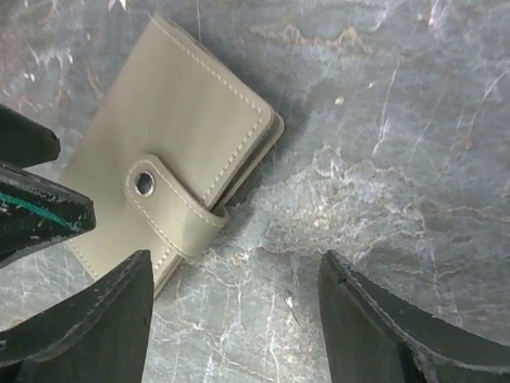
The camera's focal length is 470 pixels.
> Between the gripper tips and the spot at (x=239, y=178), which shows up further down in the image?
the gripper tips
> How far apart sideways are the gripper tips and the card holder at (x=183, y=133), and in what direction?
left: 20 millimeters
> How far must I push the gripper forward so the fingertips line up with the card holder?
roughly 52 millimeters
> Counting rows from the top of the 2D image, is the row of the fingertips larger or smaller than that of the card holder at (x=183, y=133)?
larger
